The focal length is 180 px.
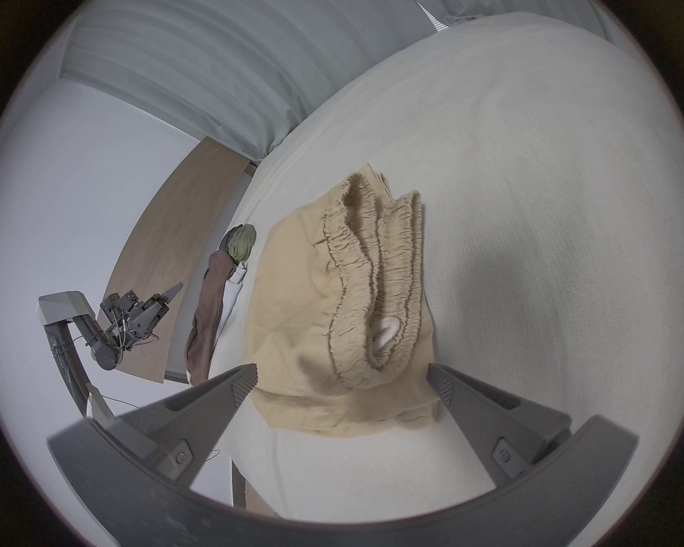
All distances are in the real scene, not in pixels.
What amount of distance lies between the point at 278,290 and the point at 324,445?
0.592 ft

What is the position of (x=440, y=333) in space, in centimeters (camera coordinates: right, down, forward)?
(6.4, 3.8, 10.8)

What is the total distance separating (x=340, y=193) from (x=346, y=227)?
0.102ft

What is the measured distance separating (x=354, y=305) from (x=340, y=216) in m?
0.068

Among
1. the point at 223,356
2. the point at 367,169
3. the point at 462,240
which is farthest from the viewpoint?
the point at 223,356

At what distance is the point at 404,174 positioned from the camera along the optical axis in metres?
0.178

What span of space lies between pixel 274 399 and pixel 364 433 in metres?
0.101

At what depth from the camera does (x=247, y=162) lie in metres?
1.156

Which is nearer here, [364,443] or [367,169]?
[364,443]

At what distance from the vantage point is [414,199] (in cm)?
13.8

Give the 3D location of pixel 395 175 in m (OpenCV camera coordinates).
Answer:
(0.061, -0.110, 0.186)

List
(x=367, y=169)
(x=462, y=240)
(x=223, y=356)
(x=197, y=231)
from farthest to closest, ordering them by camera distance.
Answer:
(x=197, y=231), (x=223, y=356), (x=367, y=169), (x=462, y=240)

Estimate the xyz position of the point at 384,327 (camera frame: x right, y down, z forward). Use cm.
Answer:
(2.8, 3.5, 11.7)

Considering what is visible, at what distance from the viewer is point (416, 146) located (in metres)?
0.178

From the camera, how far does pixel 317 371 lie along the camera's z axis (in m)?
0.110

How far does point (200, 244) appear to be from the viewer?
2.816 ft

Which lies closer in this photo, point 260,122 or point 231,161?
point 260,122

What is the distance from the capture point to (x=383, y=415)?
0.101 meters

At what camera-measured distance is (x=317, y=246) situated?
161mm

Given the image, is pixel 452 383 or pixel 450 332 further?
pixel 450 332

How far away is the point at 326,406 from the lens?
0.132 m

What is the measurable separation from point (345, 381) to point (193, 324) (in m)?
0.621

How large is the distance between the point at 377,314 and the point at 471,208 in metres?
0.106
